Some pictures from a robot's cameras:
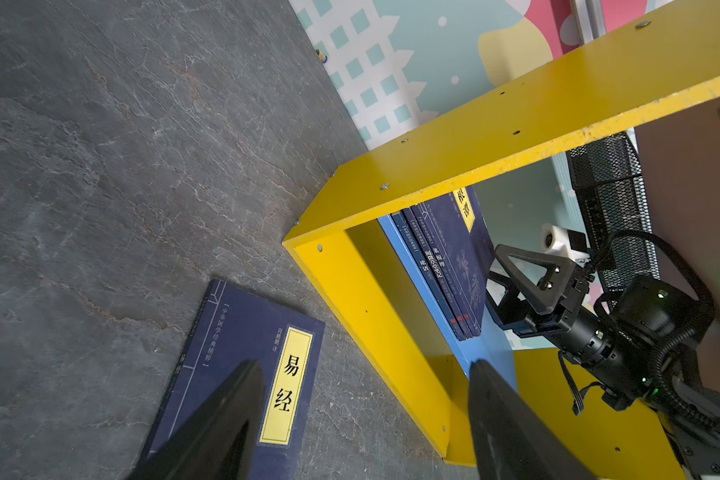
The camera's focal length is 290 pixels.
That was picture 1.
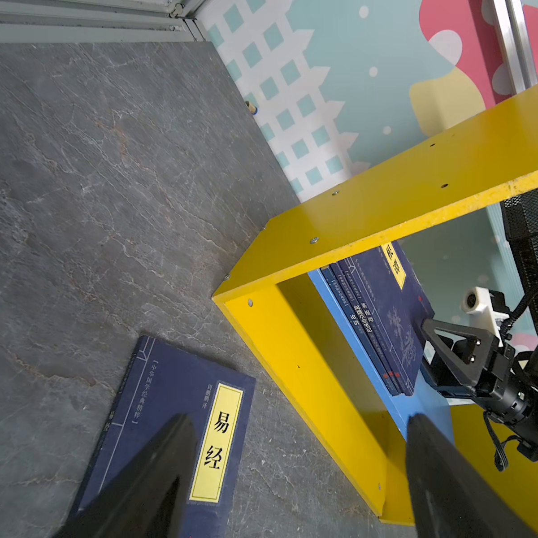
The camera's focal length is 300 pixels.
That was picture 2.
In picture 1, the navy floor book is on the left.
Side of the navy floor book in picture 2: left.
